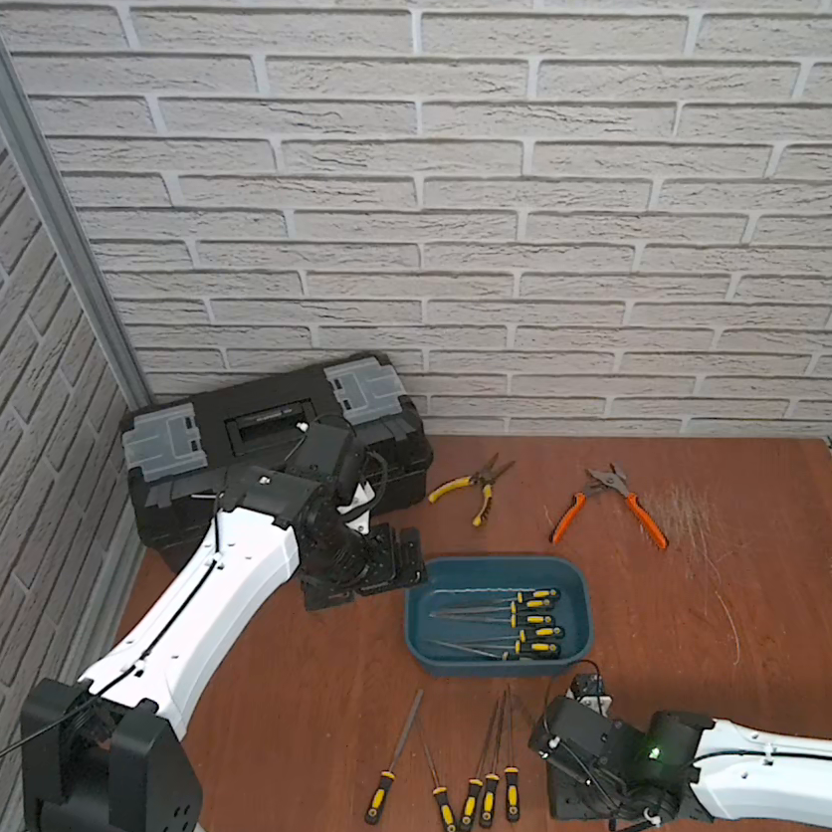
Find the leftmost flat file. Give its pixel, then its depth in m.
(376, 805), 0.838 m
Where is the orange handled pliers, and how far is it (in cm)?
(599, 483), 116.3 cm
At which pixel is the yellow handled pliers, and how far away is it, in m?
(487, 475), 1.173 m
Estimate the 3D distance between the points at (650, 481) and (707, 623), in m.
0.269
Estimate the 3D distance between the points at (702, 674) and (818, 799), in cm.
46.7
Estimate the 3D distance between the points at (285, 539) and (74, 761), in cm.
20.4
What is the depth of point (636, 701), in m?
0.934
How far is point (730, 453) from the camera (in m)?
1.226
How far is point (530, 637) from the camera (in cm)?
97.9
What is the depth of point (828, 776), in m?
0.503
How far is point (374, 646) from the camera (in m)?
0.982
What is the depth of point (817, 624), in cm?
101.2
